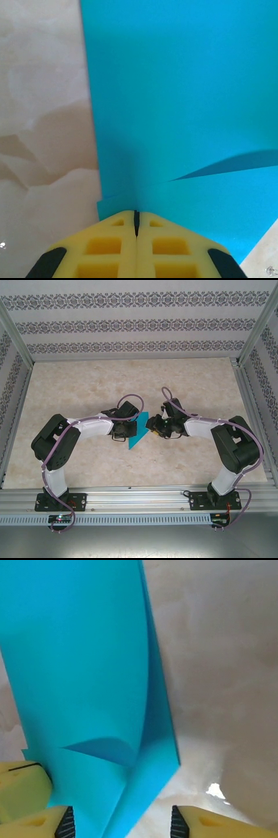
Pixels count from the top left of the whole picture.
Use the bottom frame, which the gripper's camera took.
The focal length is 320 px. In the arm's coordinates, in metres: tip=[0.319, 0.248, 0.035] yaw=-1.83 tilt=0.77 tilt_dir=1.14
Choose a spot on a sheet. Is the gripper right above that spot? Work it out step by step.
Sheet: pixel (73, 649)
Where the gripper would land: (172, 785)
Error right in the picture ≈ -0.048 m
Error up in the picture ≈ 0.042 m
Picture right, in the arm's axes = (cos(yaw), sin(yaw)) = (cos(-1.83), sin(-1.83)) = (-0.256, -0.967)
Picture up, in the arm's axes = (-sin(yaw), cos(yaw)) = (0.967, -0.256)
Move = error right × picture right + error up × picture up = -0.048 × (-0.256, -0.967) + 0.042 × (0.967, -0.256) = (0.053, 0.036) m
New position = tip + move = (0.319, 0.248) + (0.053, 0.036) = (0.372, 0.284) m
Distance to move = √(0.053² + 0.036²) = 0.064 m
Lined up (within 0.02 m)? 0.064 ≥ 0.02, so no
